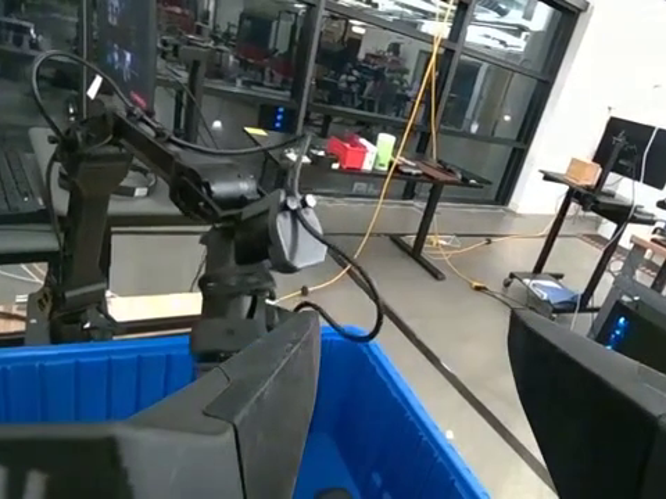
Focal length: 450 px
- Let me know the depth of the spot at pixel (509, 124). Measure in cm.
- 533.9 centimetres
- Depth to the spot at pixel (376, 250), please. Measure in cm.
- 375.3 centimetres
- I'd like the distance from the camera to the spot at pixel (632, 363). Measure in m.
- 0.070 metres
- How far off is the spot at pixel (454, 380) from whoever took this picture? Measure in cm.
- 237.9 centimetres
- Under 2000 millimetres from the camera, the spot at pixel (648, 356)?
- No
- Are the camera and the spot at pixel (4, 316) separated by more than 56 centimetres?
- Yes
